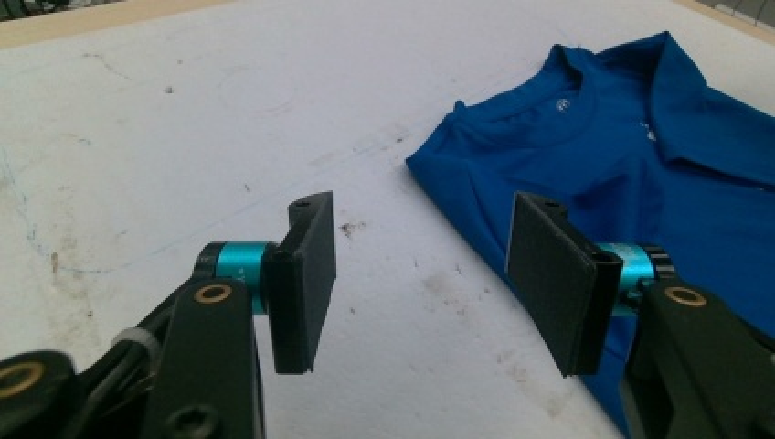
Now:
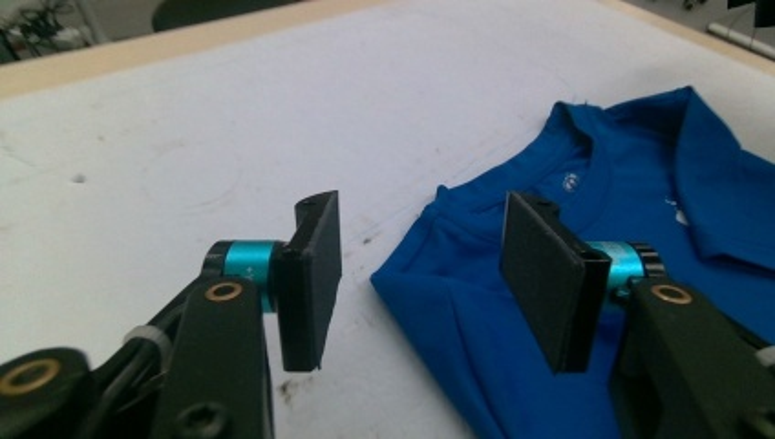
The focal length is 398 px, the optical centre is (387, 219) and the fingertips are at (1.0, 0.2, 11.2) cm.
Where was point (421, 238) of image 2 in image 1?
[443, 136]
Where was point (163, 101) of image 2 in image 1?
[225, 36]
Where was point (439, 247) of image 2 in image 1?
[458, 143]
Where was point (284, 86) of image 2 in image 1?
[324, 28]
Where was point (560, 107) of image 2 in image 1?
[557, 49]
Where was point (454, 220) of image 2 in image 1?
[469, 124]
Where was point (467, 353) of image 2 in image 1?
[479, 207]
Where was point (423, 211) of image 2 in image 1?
[444, 118]
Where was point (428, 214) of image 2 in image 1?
[448, 120]
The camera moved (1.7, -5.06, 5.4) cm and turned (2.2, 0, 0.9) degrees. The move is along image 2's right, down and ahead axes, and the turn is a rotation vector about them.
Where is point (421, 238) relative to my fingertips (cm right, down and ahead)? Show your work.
Match in image 1: (443, 136)
Lens distortion: small
With the camera's turn undone = (443, 136) rotated by (-2.2, 0, -0.9) degrees = (441, 151)
Shift in y = 151 − 238 = -87 px
Pixels from centre = 151 − 219 = -68 px
Depth = (focal length × move down − pixels from centre × move ahead) ÷ shift = (398 × (-5.06) − (-68) × 5.4) ÷ (-87) = (-2013.88 − (-367.2)) ÷ (-87) = -1646.68 ÷ (-87) = 18.9 cm
Right of the camera = (x − centre x) × depth ÷ focal length = (421 − 387) × 18.9 ÷ 398 = 1.6 cm
Down from the camera = (y − centre y) × depth ÷ focal length = (238 − 219) × 18.9 ÷ 398 = 0.9 cm
From the fingertips = (right, down, depth) − fingertips = (1.6, 0.9, 18.9) − (1.0, 0.2, 11.2) = (0.6, 0.7, 7.7) cm
Is that point where the fingertips would close? no
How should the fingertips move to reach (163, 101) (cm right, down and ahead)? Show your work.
Match in image 1: (225, 36)
Lens distortion: small
With the camera's turn undone = (225, 36) rotated by (-2.2, 0, -0.9) degrees = (225, 57)
Shift in x = 225 − 163 = 62 px
Pixels from centre = 225 − 387 = -162 px
Depth = (focal length × move right − pixels from centre × move ahead) ÷ shift = (398 × 1.7 − (-162) × 5.4) ÷ 62 = (676.6 − (-874.8)) ÷ 62 = 1551.4 ÷ 62 = 25.0 cm
Right of the camera ≈ -14.2 cm
Down from the camera ≈ -7.5 cm
From the fingertips = (right, down, depth) − fingertips = (-14.2, -7.5, 25.0) − (1.0, 0.2, 11.2) = (-15.2, -7.7, 13.8) cm
Is that point where the fingertips would close? no
